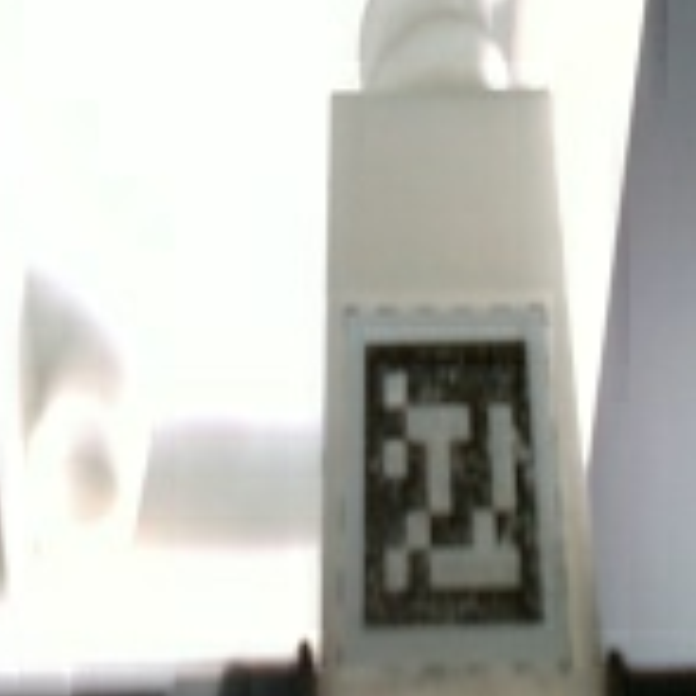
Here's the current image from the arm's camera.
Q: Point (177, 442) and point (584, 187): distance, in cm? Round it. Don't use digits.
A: fifteen centimetres
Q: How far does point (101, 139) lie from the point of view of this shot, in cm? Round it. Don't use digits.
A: twenty-four centimetres
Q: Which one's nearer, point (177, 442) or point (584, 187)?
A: point (584, 187)
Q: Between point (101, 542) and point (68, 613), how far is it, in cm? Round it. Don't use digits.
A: two centimetres
